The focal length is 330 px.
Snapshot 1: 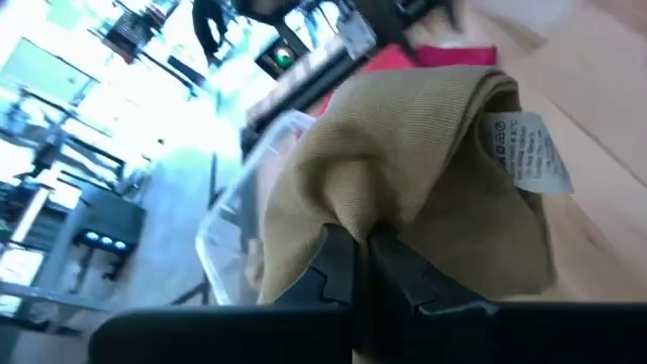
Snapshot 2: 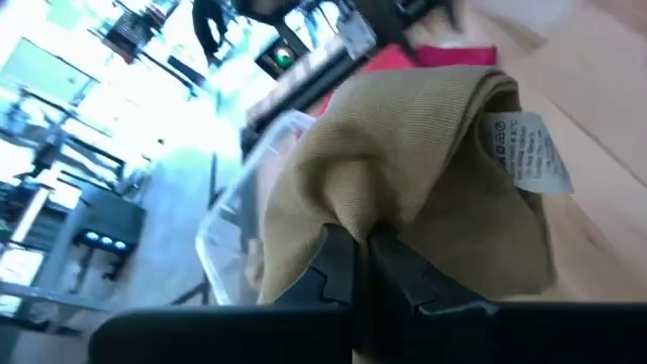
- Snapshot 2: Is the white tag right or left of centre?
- Right
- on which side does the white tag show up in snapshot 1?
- Right
